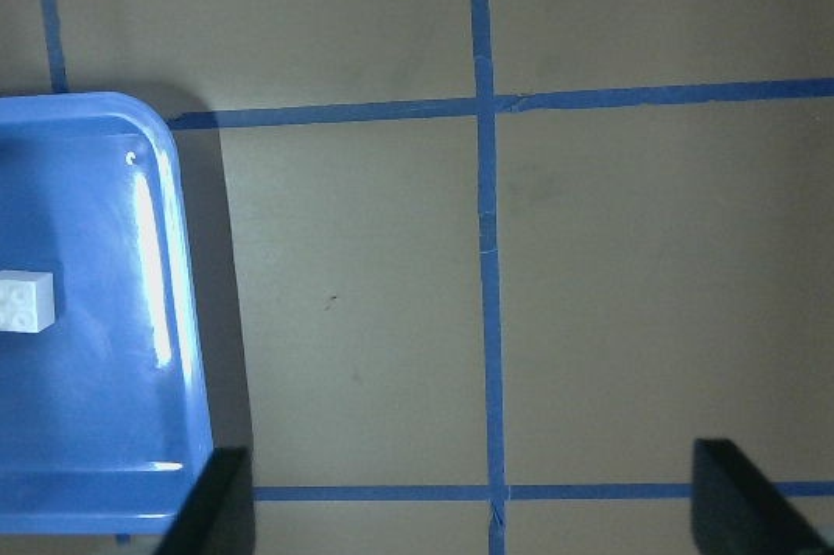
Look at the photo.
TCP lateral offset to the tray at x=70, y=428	Left 23.4 cm
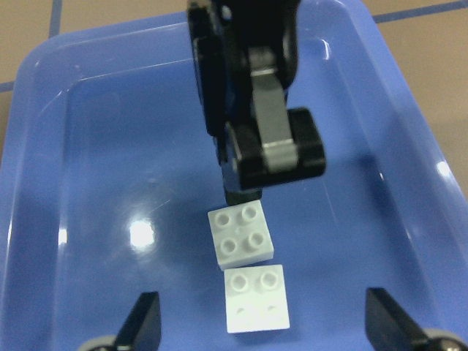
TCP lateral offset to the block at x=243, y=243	Left 0.8 cm
